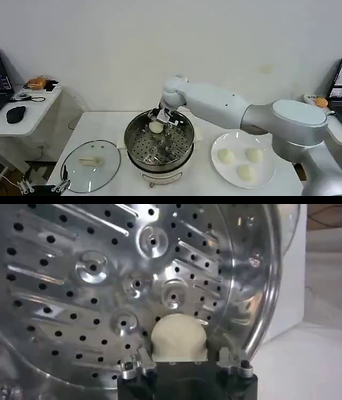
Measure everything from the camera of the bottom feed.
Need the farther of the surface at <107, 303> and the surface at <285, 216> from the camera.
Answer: surface at <285, 216>
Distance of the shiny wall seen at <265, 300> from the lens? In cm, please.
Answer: 20.1
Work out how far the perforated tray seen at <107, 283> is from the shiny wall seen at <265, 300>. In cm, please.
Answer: 18.2
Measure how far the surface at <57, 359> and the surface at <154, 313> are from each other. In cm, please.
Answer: 12.0
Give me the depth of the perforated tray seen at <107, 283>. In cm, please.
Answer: 19.5
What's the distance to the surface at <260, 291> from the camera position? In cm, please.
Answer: 20.6
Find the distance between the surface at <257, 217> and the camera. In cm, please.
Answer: 18.3
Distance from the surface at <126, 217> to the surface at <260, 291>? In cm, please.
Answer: 17.4
